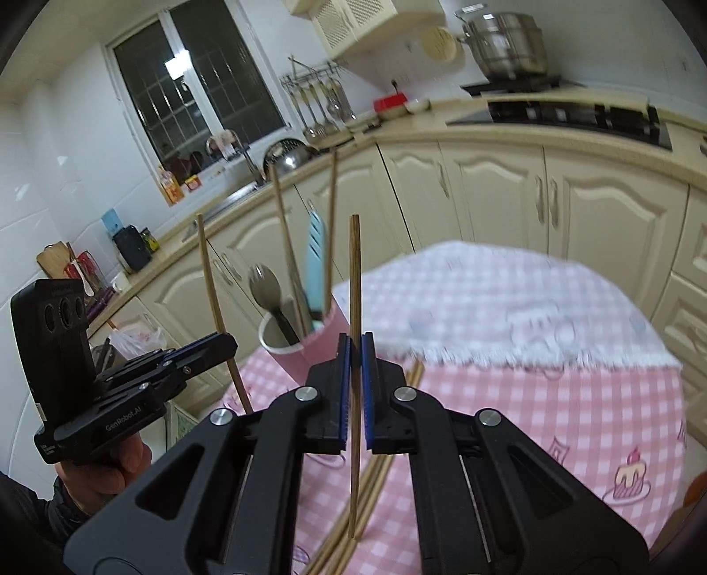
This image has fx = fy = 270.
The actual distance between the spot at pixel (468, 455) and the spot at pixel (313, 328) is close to 9 inches.
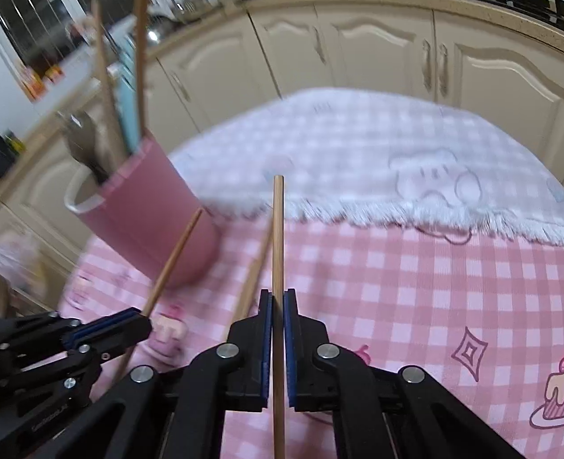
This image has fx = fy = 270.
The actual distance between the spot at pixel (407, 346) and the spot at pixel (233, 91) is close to 47 inches.
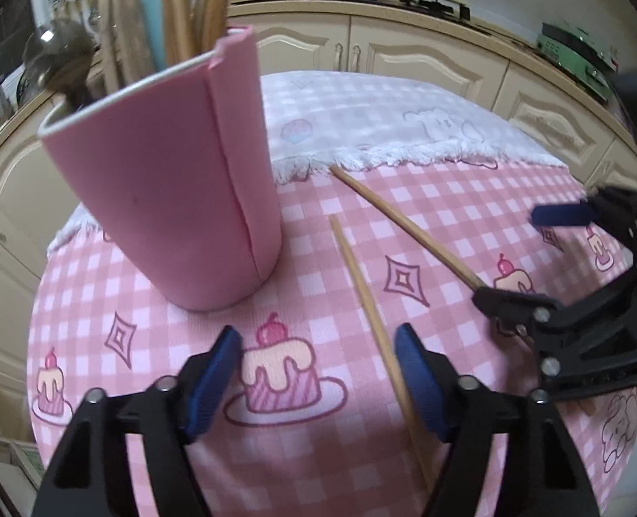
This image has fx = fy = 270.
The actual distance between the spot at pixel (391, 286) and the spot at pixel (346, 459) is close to 3 inches.
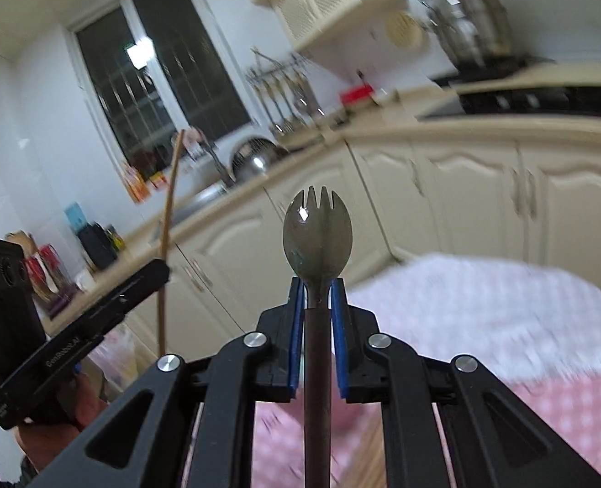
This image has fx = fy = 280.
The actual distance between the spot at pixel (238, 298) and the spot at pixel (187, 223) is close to 16 inches.
